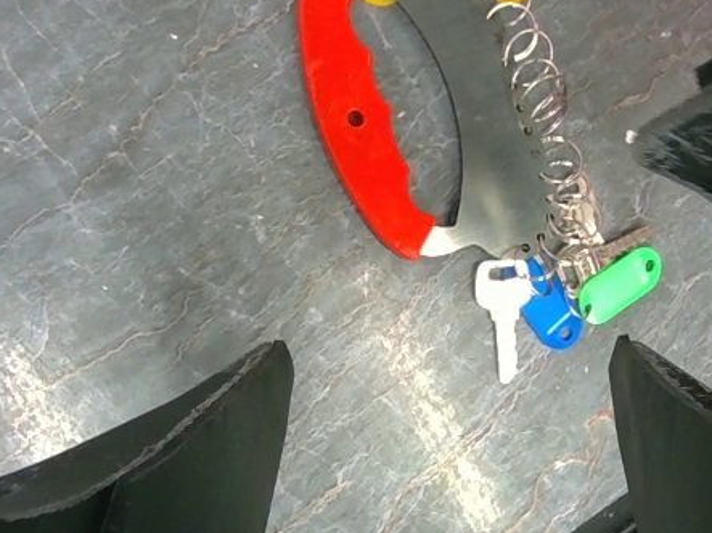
Query: Is it false or true that the red grip lies on the side of the thin silver key @ (502, 294) opposite the right?
a: true
b: false
Result: a
Query: If the green tag @ (626, 280) and the thin silver key @ (502, 294) swapped places, on which side of the thin silver key @ (502, 294) would the green tag @ (626, 280) then be in the image, right or left?
a: left
b: right
Result: a
Query: If a robot sorting these two by position mixed up its rule and ordered them right-to-left instead of left-to-right, which comes first, the blue tag @ (555, 320) or the red grip?
a: the red grip
b: the blue tag
Result: b
Query: Which of the gripper's sides, right or left, faces away from the green tag @ (626, 280) from the wrist camera's view?
a: left
b: right
Result: a
